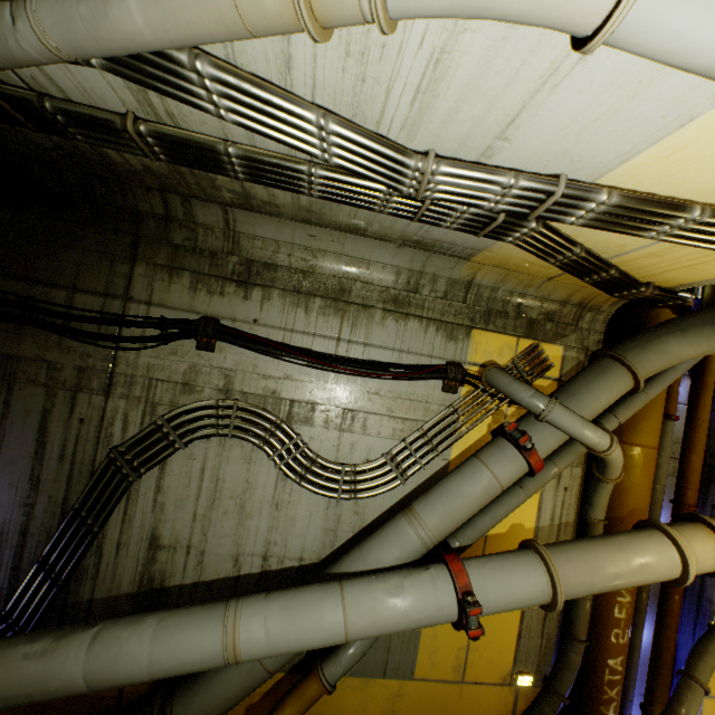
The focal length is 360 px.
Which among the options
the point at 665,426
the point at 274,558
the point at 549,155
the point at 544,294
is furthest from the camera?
the point at 665,426

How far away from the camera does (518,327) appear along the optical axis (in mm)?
4707

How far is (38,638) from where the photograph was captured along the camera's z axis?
9.90 ft

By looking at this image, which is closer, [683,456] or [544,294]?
[544,294]

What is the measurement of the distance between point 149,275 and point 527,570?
5.07m

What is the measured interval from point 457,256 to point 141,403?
3991mm

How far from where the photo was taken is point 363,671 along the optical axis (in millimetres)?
4402

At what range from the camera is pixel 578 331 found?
4.82 m

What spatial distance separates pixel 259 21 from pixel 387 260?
3115 mm

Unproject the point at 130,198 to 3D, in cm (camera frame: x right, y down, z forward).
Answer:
(-247, -173, 389)

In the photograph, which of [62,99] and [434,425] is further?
[434,425]

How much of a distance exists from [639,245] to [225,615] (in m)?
4.84

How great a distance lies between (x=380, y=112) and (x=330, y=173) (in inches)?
26.8

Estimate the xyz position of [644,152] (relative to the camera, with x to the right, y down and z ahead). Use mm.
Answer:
(1602, -1146, 1998)

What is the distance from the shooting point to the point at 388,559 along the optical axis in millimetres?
3709

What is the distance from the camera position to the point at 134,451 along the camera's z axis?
3984 millimetres

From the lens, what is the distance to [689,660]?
4.70m

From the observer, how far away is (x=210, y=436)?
4102 millimetres

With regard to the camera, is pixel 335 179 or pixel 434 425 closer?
pixel 335 179

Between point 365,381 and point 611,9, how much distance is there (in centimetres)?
367

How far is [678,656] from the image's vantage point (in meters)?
5.42

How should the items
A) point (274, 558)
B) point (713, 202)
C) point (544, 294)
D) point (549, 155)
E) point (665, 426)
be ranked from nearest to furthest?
point (549, 155)
point (713, 202)
point (274, 558)
point (544, 294)
point (665, 426)

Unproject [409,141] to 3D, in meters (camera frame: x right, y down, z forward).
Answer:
(0.33, -1.36, 2.25)
